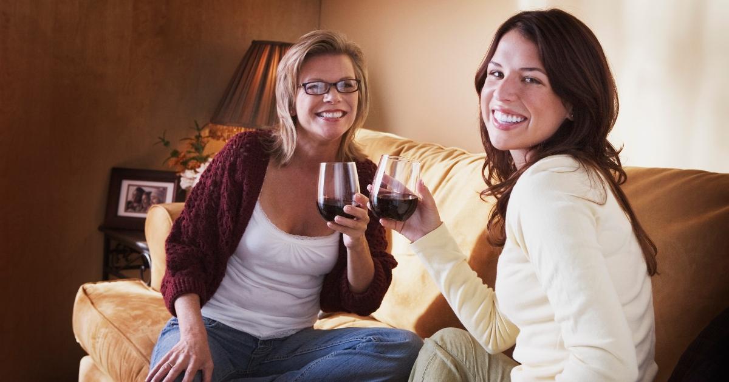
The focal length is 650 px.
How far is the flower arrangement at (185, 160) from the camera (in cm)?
276.0
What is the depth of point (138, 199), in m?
2.83
